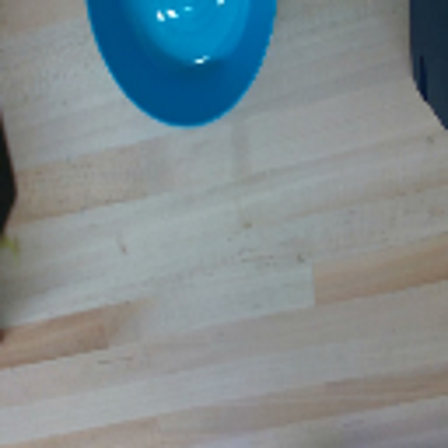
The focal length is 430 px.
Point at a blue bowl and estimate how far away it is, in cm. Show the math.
Position in the image: (183, 57)
Edge pixels: (106, 63), (260, 63)
Apparent size = 260 - 106 = 154 px
True size ≈ 10.5 cm
Distance from the camera = focal length × true size / apparent size = 430 × 10.5 / 154 = 29.3 cm
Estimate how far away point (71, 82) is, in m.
0.323
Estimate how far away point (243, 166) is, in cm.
34.9
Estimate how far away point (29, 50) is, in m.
0.314
